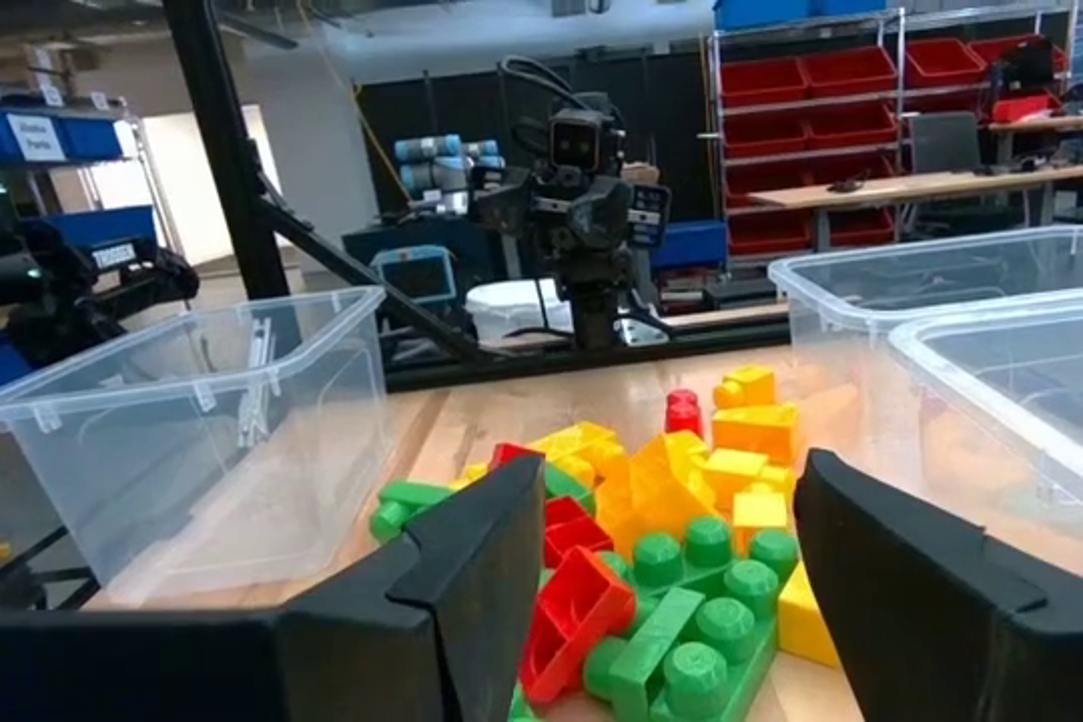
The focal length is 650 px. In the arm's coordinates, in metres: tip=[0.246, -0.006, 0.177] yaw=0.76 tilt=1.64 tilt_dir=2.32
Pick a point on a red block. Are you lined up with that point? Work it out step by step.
Red block: at (584, 608)
Spot straight below the gripper: below the image
Error right in the image ≈ -0.043 m
Error up in the image ≈ 0.159 m
Image right, in the arm's axes = (cos(yaw), sin(yaw)) = (cos(0.76), sin(0.76)) = (0.725, 0.689)
Image up, in the arm's axes = (-sin(yaw), cos(yaw)) = (-0.689, 0.725)
Move = error right · image right + error up · image up = -0.043 · (0.725, 0.689) + 0.159 · (-0.689, 0.725) = (-0.141, 0.086) m
Target = tip + move = (0.246, -0.006) + (-0.141, 0.086) = (0.105, 0.080) m
Length of the move = √((-0.141)² + 0.086²) = 0.165 m
Lined up (within 0.02 m)? 0.165 ≥ 0.02, so no
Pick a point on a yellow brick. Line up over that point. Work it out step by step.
Yellow brick: at (759, 514)
Spot straight below the gripper: below the image
Error right in the image ≈ 0.053 m
Error up in the image ≈ 0.238 m
Image right, in the arm's axes = (cos(yaw), sin(yaw)) = (cos(0.76), sin(0.76)) = (0.725, 0.689)
Image up, in the arm's axes = (-sin(yaw), cos(yaw)) = (-0.689, 0.725)
Move = error right · image right + error up · image up = 0.053 · (0.725, 0.689) + 0.238 · (-0.689, 0.725) = (-0.126, 0.209) m
Target = tip + move = (0.246, -0.006) + (-0.126, 0.209) = (0.120, 0.203) m
Length of the move = √((-0.126)² + 0.209²) = 0.244 m
Lined up to begin with (within 0.02 m)? 0.244 ≥ 0.02, so no
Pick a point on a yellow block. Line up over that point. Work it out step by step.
Yellow block: at (759, 430)
Spot straight below the gripper: below the image
Error right in the image ≈ 0.081 m
Error up in the image ≈ 0.363 m
Image right, in the arm's axes = (cos(yaw), sin(yaw)) = (cos(0.76), sin(0.76)) = (0.725, 0.689)
Image up, in the arm's axes = (-sin(yaw), cos(yaw)) = (-0.689, 0.725)
Move = error right · image right + error up · image up = 0.081 · (0.725, 0.689) + 0.363 · (-0.689, 0.725) = (-0.191, 0.319) m
Target = tip + move = (0.246, -0.006) + (-0.191, 0.319) = (0.055, 0.313) m
Length of the move = √((-0.191)² + 0.319²) = 0.372 m
Lined up to begin with (within 0.02 m)? 0.372 ≥ 0.02, so no
